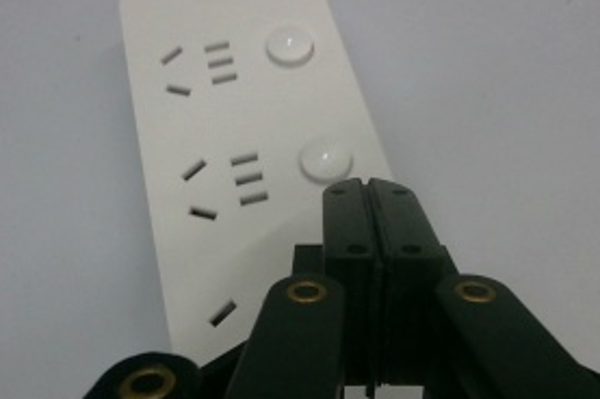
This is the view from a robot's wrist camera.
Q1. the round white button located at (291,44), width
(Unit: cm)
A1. 1.4cm.

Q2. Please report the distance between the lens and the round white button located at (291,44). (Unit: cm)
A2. 14.5cm.

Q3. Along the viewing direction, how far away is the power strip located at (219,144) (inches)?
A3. 5.3in.

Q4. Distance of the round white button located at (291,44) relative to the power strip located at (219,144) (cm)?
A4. 4.0cm.

